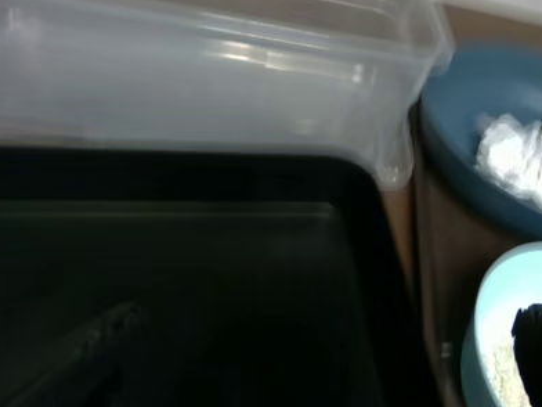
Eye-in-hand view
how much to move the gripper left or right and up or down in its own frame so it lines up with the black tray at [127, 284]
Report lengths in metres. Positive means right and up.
-0.101, -0.077
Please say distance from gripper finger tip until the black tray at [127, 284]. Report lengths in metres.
0.164
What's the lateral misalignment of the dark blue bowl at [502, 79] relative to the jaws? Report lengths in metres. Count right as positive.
0.144
